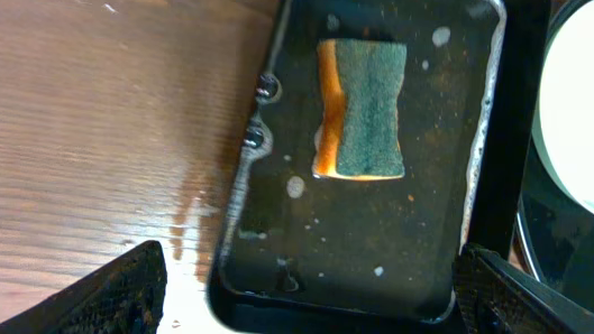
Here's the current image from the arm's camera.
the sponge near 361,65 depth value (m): 0.232
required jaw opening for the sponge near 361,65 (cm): 4.7
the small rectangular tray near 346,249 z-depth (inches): 9.8
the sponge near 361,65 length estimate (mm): 89
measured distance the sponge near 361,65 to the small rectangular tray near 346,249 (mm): 124
